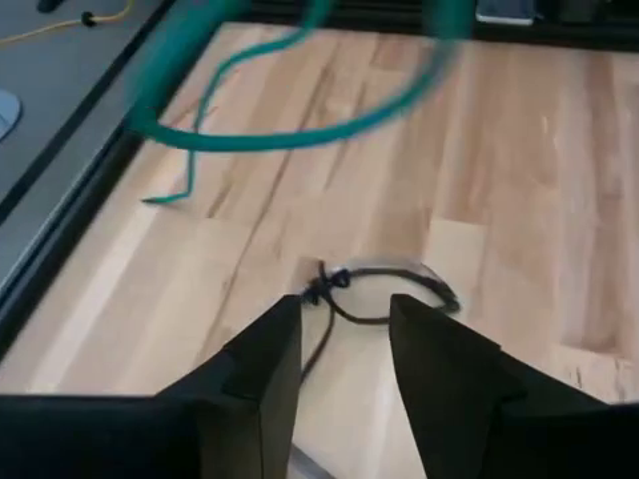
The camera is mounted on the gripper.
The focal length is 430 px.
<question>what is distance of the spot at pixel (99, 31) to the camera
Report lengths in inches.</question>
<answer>79.3 in</answer>
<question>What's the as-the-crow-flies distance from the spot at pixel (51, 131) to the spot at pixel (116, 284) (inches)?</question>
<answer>66.3 in</answer>
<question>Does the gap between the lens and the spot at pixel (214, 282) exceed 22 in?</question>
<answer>no</answer>
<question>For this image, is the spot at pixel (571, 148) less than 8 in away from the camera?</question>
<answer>no</answer>
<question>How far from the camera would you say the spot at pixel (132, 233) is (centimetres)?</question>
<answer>34.8 cm</answer>
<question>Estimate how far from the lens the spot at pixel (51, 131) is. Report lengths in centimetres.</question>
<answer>165.9 cm</answer>
